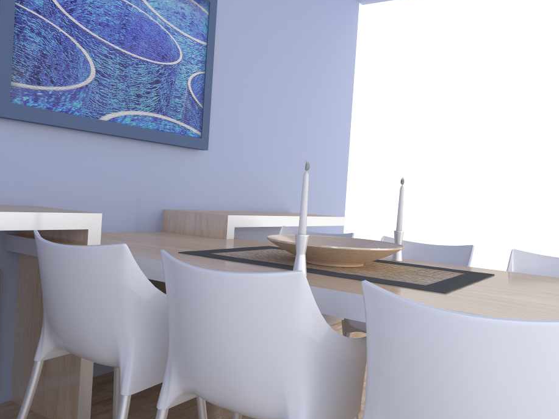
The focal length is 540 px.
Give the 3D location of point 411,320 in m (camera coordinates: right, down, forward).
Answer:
(0.24, 0.20, 0.98)

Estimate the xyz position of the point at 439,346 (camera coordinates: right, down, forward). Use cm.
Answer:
(28, 24, 95)

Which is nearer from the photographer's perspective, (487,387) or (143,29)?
(487,387)

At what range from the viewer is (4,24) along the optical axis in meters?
2.12

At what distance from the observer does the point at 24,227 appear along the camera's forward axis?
72.3 inches

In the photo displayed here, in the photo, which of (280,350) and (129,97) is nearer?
(280,350)

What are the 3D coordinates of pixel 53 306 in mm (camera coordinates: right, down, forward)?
(-684, 293, 1634)

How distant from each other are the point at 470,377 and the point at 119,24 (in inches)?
90.5

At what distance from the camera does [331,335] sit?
128 centimetres

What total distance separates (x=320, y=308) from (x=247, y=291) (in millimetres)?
292

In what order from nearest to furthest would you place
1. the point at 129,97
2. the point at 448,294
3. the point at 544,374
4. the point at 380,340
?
the point at 544,374 < the point at 380,340 < the point at 448,294 < the point at 129,97

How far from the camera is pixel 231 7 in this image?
3346 millimetres

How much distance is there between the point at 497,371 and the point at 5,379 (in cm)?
212

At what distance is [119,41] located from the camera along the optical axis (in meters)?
2.58

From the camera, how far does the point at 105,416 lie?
87.6 inches

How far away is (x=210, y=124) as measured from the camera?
3.26 m

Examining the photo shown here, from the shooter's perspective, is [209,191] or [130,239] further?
[209,191]

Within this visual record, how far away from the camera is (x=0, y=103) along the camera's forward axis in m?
2.13

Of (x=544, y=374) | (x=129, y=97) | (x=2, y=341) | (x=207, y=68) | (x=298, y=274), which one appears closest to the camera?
(x=544, y=374)

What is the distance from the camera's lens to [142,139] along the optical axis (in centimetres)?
274

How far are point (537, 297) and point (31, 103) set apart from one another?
79.2 inches

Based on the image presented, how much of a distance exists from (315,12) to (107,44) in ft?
6.89

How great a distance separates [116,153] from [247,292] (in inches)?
68.5
